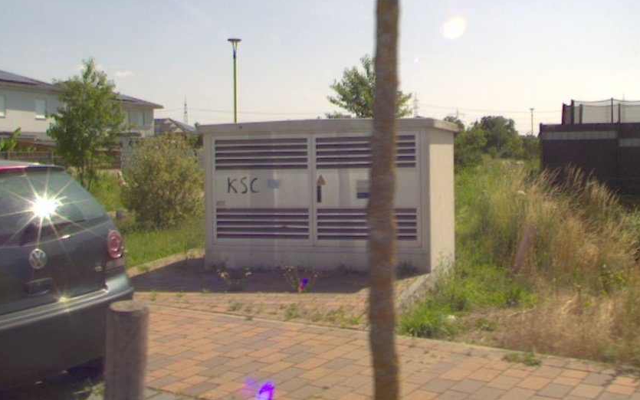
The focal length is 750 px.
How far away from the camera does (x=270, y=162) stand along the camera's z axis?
9068mm

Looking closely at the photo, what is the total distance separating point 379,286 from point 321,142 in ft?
6.14

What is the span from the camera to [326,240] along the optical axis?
29.1 ft

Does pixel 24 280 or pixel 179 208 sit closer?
pixel 24 280

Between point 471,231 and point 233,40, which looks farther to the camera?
point 233,40

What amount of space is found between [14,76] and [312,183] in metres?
45.5

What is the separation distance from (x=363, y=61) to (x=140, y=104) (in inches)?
1629

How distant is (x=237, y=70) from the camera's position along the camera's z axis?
26.9 meters

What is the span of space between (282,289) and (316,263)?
100 centimetres

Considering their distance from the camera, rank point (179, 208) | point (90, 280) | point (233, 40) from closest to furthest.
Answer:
point (90, 280)
point (179, 208)
point (233, 40)

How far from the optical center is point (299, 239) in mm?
8979

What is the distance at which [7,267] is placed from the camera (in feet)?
13.3

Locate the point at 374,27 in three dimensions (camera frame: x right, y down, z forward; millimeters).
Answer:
(179, -539, 2420)

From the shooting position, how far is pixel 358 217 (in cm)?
873

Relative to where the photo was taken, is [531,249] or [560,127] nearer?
[531,249]

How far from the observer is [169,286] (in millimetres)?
8384

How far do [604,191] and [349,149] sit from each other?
31.8ft

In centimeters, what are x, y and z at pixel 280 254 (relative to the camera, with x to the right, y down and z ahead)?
(-47, 61, 903)

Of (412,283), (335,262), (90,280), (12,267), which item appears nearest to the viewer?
(12,267)

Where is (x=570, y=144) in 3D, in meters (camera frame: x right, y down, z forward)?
(6.66, -1.41, 19.64)

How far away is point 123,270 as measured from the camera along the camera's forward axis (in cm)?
485

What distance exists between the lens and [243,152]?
9061mm

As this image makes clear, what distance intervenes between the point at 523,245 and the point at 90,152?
61.2 ft
